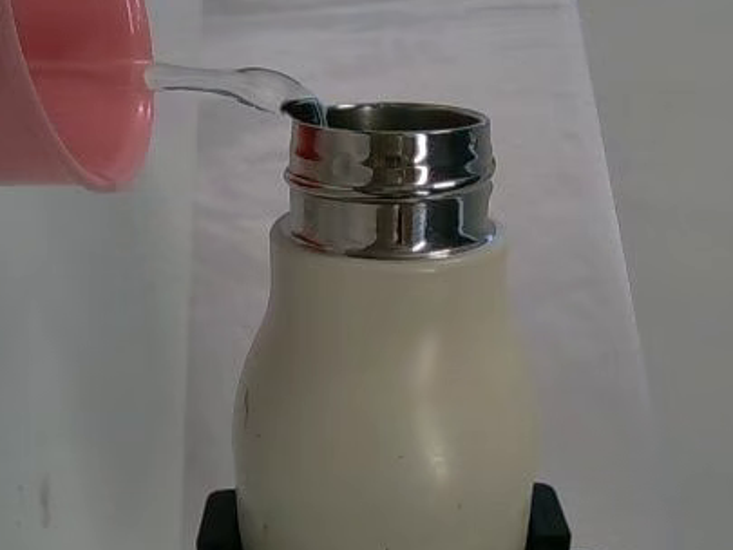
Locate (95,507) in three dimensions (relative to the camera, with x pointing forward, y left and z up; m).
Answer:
(0.305, 0.118, -0.101)

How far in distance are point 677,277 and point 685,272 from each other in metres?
0.01

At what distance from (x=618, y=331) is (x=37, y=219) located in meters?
0.39

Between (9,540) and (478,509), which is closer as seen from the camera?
(478,509)

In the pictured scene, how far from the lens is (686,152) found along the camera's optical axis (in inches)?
32.74

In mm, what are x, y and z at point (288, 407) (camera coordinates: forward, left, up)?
(140, 15, -26)

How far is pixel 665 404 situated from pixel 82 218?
621 millimetres

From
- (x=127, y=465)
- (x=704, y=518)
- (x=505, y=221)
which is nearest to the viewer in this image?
(x=127, y=465)

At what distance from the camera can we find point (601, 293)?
0.52m

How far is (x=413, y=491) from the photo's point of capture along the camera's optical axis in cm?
13.7

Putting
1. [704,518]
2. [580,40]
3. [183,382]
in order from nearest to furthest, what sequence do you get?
1. [183,382]
2. [580,40]
3. [704,518]

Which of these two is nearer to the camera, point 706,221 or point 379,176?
point 379,176

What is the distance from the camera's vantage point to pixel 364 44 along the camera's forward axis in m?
0.60

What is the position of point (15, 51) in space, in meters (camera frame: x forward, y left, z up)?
(0.112, 0.056, 0.036)

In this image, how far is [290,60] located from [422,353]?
1.685 ft

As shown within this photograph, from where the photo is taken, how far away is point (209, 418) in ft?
1.65

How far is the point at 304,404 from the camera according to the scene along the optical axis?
0.455 feet

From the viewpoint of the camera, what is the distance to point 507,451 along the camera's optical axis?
0.472ft

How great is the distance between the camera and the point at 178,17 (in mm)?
485

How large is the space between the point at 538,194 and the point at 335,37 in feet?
0.72

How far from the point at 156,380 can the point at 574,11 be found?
18.21 inches

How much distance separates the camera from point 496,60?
1.942 ft

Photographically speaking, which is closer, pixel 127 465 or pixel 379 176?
pixel 379 176
